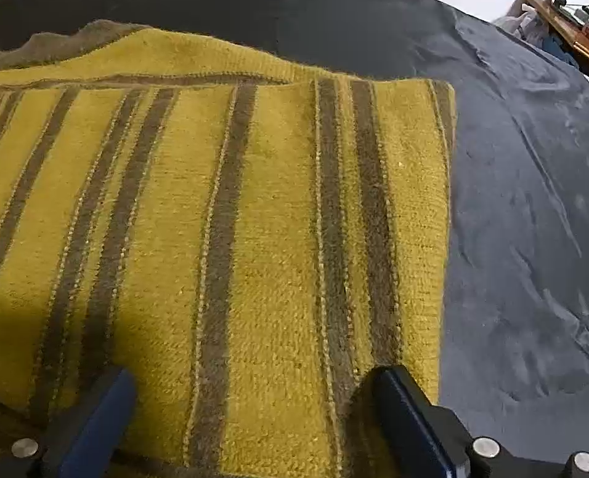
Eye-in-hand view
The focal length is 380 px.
(1) What depth would a depth sensor at the camera report for the yellow striped sweater at x=188, y=229, in mm? Roughly is fine.
Solution: 129 mm
(2) between the dark sheet at x=570, y=216 and the surface at x=255, y=235 which is further from camera
Solution: the dark sheet at x=570, y=216
(3) Which one is farther, camera-wise: the surface at x=572, y=352 or the surface at x=10, y=353?
Solution: the surface at x=572, y=352
(4) am i right that the surface at x=113, y=422 is further from camera than the surface at x=529, y=121
Answer yes or no.
Solution: no
(5) What's the z-distance of the surface at x=289, y=424 from the camera, in mm? Roughly is fine.
Solution: 96 mm
